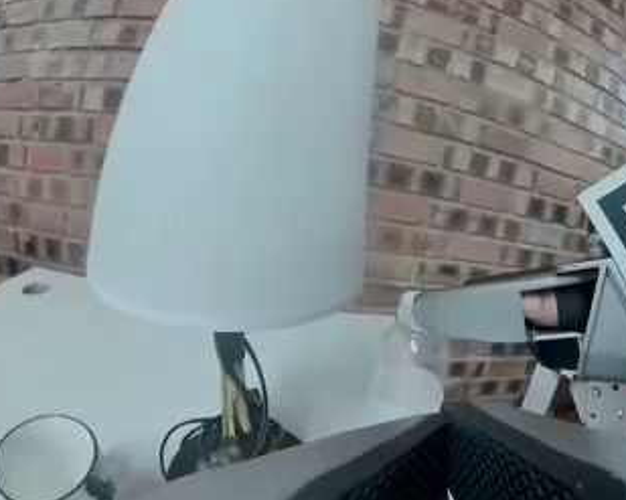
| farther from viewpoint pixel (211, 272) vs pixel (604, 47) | pixel (604, 47) |
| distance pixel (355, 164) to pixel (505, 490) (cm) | 14.5 |
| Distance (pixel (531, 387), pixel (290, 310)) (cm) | 82.3 |
